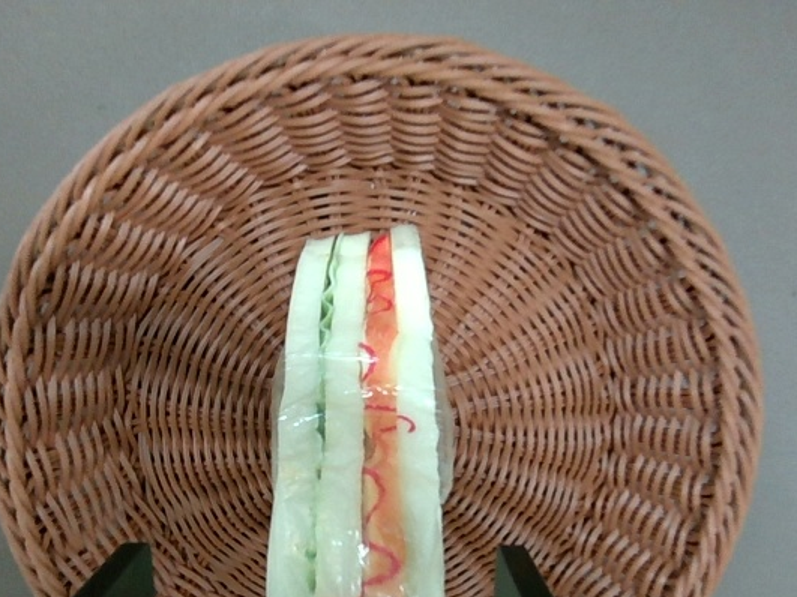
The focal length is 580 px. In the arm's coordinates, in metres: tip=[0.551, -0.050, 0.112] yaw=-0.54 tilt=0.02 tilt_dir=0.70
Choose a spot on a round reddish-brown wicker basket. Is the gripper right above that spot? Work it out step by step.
Round reddish-brown wicker basket: at (593, 344)
Where the gripper would land: (328, 554)
Gap right in the image ≈ 0.111 m
Gap up in the image ≈ 0.048 m
Image right, in the arm's axes = (cos(yaw), sin(yaw)) = (cos(-0.54), sin(-0.54)) = (0.858, -0.514)
Image up, in the arm's axes = (-sin(yaw), cos(yaw)) = (0.514, 0.858)
Move = gap right × image right + gap up × image up = 0.111 × (0.858, -0.514) + 0.048 × (0.514, 0.858) = (0.120, -0.016) m
New position = tip + move = (0.551, -0.050) + (0.120, -0.016) = (0.671, -0.066) m
Length of the move = √(0.120² + (-0.016)²) = 0.121 m
Lined up (within 0.02 m)? 0.121 ≥ 0.02, so no
